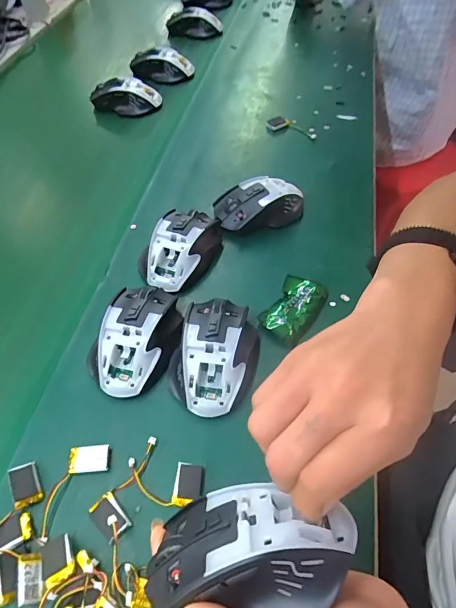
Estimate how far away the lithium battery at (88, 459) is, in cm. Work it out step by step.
Edge pixels: (68, 461), (109, 457)
Real size ≈ 3.4 cm
Size in pixels = √((109 - 68)² + (461 - 457)²) = 41 px
Focal length ≈ 400 px
Distance from the camera = focal length × real size / size in pixels = 400 × 3.4 / 41 = 33.2 cm
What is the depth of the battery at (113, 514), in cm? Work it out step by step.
Edge pixels: (98, 500), (122, 535)
Real size ≈ 3.3 cm
Size in pixels = √((122 - 98)² + (535 - 500)²) = 42 px
Distance from the camera = focal length × real size / size in pixels = 400 × 3.3 / 42 = 31.4 cm
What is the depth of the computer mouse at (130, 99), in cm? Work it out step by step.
Edge pixels: (89, 98), (162, 98)
Real size ≈ 12.5 cm
Size in pixels = 162 - 89 = 73 px
Distance from the camera = focal length × real size / size in pixels = 400 × 12.5 / 73 = 68.5 cm
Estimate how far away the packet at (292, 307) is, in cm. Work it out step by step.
Edge pixels: (316, 282), (275, 339)
Real size ≈ 7.3 cm
Size in pixels = √((316 - 275)² + (339 - 282)²) = 70 px
Distance from the camera = focal length × real size / size in pixels = 400 × 7.3 / 70 = 41.7 cm
